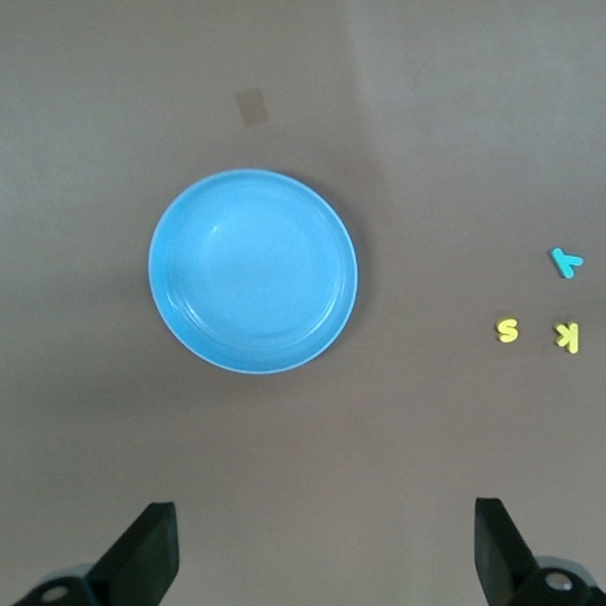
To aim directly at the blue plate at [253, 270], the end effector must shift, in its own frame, up.
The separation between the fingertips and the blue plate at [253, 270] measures 36.3 centimeters.
